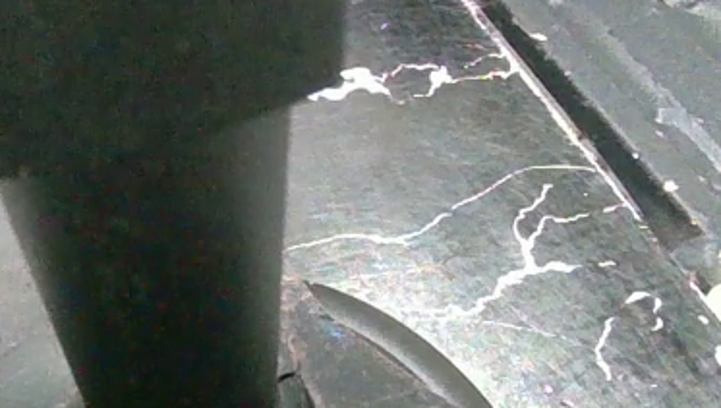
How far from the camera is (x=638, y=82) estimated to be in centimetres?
22.7

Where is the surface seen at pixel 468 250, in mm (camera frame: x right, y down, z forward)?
(22, 10, 188)

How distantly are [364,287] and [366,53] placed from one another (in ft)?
0.233

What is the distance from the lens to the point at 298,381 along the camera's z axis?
0.086 metres

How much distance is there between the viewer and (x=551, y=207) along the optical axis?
197mm

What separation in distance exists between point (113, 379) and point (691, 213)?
165 millimetres

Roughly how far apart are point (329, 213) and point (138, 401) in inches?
4.82

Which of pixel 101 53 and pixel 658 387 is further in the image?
pixel 658 387

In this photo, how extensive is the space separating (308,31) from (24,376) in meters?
0.051

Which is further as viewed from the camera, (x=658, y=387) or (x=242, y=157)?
(x=658, y=387)

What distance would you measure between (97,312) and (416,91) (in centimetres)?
16.3

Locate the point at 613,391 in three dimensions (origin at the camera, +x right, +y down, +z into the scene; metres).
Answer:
(0.047, 0.035, 0.172)

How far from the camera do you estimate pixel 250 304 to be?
68mm

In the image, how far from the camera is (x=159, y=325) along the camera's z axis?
2.47 inches

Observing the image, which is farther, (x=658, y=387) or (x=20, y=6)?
(x=658, y=387)

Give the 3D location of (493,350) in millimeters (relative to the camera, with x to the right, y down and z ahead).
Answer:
(25, 29, 175)

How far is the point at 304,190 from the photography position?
0.193m

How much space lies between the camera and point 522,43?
0.234 meters

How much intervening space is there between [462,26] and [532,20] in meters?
0.021

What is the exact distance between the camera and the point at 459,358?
0.566 ft

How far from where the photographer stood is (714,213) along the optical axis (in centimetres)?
20.4
